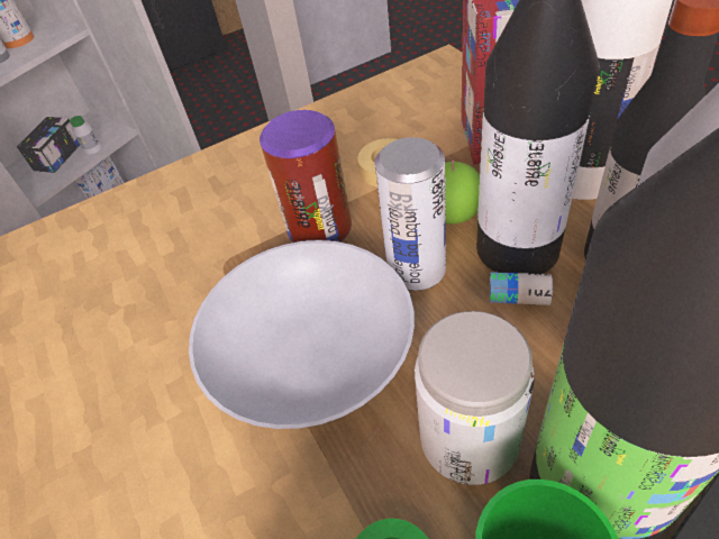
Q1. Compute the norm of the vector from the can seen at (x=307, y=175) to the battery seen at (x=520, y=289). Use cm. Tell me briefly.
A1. 20 cm or so.

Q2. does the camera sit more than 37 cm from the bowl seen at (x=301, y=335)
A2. Yes

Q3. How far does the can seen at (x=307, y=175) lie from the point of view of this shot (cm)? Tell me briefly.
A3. 49 cm.

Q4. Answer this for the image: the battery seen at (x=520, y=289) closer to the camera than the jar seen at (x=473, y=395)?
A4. No

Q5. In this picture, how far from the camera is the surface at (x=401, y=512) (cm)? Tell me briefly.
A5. The surface at (x=401, y=512) sits about 39 cm away.

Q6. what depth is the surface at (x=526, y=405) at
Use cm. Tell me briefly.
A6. Roughly 34 cm from the viewpoint.

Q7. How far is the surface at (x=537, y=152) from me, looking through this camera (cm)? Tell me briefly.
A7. I'd say 41 cm.

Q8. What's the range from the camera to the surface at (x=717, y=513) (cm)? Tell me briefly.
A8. Somewhere near 35 cm.

